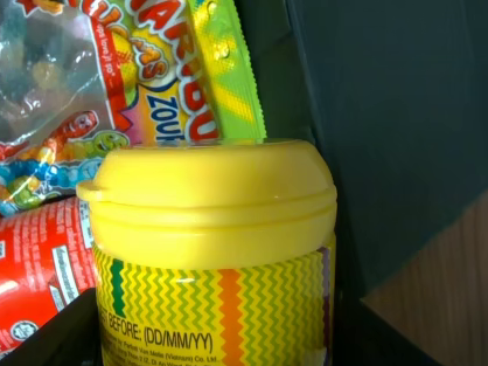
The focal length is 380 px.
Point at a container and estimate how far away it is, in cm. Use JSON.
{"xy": [211, 213], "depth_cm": 6.4}
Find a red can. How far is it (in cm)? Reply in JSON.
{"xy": [9, 269], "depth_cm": 15.3}
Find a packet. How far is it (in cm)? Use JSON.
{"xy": [35, 88], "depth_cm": 17.8}
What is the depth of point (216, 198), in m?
0.065
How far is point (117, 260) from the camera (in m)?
0.072
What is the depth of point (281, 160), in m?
0.071
